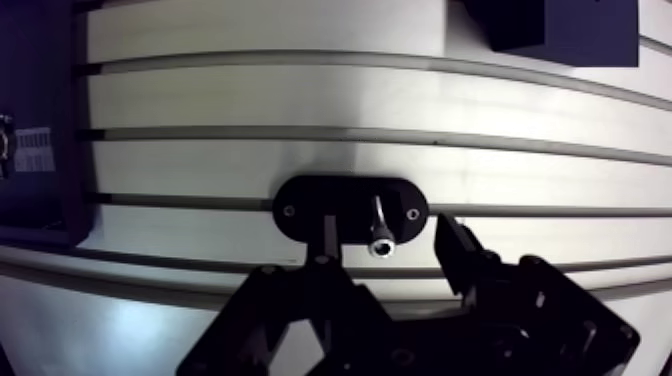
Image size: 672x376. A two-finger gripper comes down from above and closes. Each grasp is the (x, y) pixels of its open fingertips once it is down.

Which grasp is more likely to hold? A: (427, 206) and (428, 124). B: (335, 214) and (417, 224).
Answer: B

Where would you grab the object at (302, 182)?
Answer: [[372, 174], [373, 266]]

